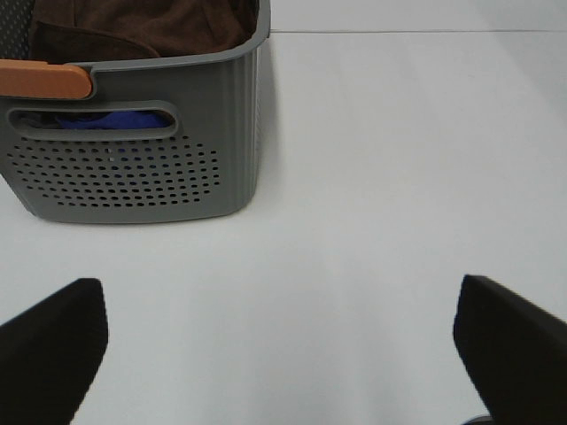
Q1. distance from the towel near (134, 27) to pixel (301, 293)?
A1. 369 millimetres

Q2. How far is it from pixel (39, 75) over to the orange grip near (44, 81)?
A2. 5 millimetres or so.

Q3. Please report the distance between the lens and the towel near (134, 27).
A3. About 523 millimetres.

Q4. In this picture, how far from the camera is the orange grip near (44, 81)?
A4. The depth is 290 millimetres.

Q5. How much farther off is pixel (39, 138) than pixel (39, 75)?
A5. Just about 46 millimetres.

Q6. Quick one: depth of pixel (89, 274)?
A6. Depth: 404 millimetres.

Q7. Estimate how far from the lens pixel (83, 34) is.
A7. Roughly 389 millimetres.

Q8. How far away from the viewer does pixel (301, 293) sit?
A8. It's roughly 398 millimetres from the lens.

